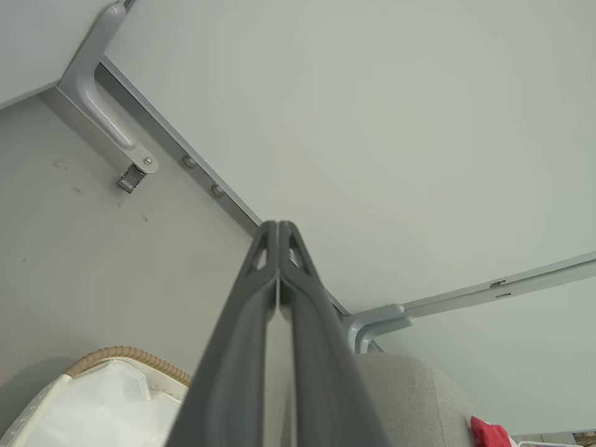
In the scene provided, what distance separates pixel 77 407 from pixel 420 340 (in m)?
0.938

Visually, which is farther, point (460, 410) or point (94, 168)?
point (460, 410)

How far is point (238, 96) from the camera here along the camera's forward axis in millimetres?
553

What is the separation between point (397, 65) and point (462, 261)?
1.601ft

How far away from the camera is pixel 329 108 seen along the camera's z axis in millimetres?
549

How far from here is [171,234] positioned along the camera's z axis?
0.610 metres

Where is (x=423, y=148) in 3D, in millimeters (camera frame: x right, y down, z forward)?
(232, -141, 577)

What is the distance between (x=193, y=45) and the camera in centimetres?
50.1

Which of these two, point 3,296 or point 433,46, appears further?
point 433,46

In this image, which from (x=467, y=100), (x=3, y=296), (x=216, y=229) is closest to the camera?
(x=3, y=296)

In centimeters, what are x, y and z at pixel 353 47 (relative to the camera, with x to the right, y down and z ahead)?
(8.9, -28.2, 47.9)

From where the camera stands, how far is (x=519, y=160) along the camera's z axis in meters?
0.566

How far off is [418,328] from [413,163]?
577mm

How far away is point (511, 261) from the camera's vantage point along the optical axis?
734 millimetres

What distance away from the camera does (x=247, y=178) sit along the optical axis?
0.673 meters

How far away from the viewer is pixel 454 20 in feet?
1.437

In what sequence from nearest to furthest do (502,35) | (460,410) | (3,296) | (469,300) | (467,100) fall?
1. (3,296)
2. (502,35)
3. (467,100)
4. (460,410)
5. (469,300)

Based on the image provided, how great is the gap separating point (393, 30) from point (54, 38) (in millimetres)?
470

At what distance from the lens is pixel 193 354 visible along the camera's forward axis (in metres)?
0.555

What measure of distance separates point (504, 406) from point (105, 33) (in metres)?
1.635

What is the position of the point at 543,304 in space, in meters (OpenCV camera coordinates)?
(0.622, 0.205, 0.807)

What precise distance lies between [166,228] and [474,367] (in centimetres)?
106.7

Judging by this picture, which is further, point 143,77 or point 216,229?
point 216,229
